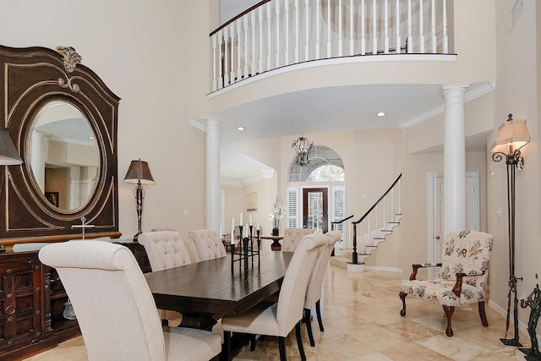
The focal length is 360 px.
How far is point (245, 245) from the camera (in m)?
3.129
